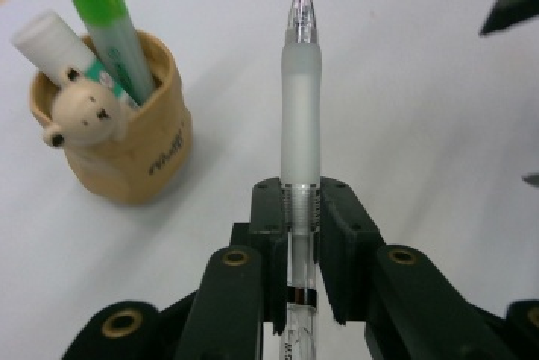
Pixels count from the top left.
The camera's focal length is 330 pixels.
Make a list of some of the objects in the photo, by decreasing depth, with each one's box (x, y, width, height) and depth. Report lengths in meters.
- brown bear pencil holder: [30, 32, 163, 172], 0.184 m
- green marker: [73, 0, 82, 105], 0.173 m
- white glue stick: [11, 11, 127, 98], 0.153 m

